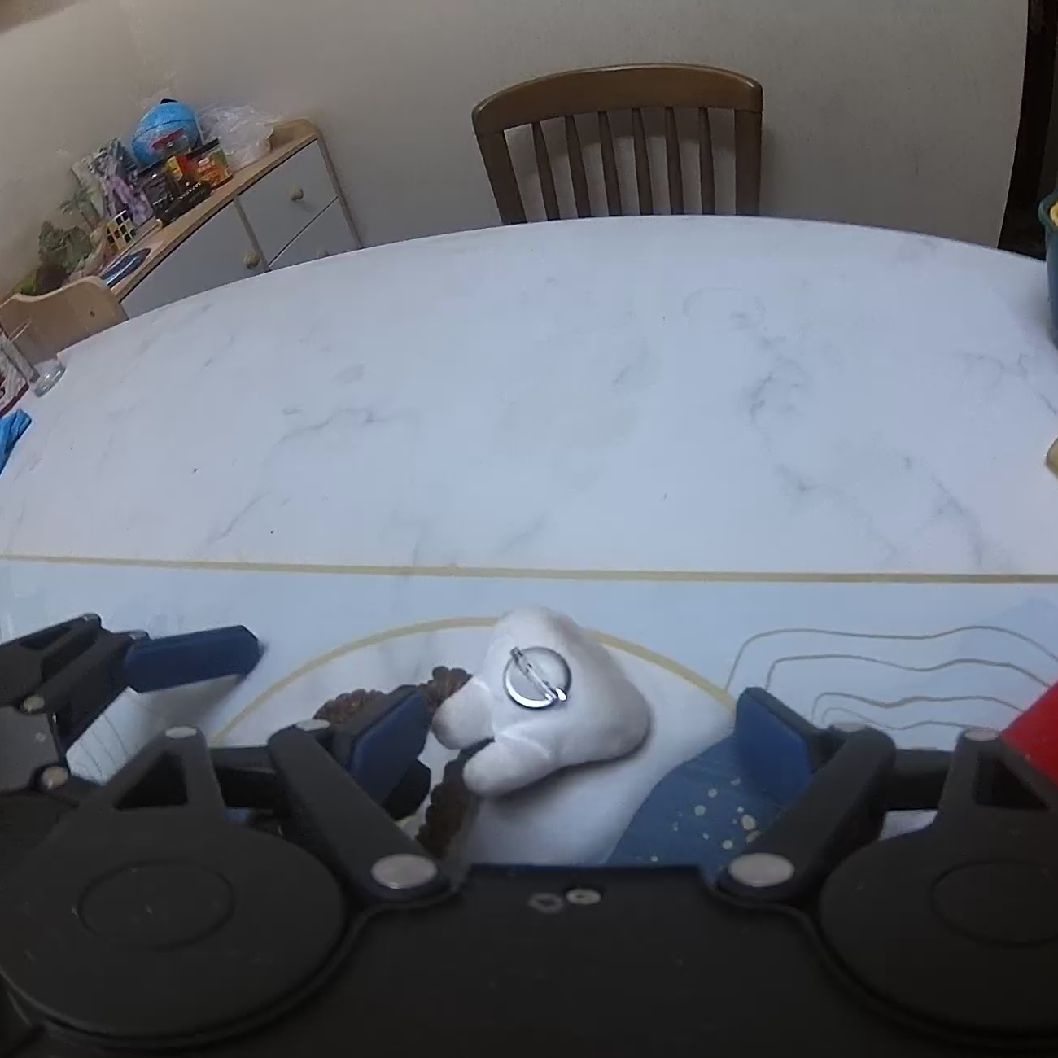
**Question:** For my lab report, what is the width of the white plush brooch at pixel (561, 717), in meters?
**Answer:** 0.050 meters.

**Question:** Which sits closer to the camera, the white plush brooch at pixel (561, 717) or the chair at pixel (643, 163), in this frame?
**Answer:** The white plush brooch.

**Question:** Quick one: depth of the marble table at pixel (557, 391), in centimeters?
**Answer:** 28.0 centimeters.

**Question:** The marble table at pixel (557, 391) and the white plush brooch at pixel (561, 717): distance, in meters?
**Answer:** 0.170 meters.

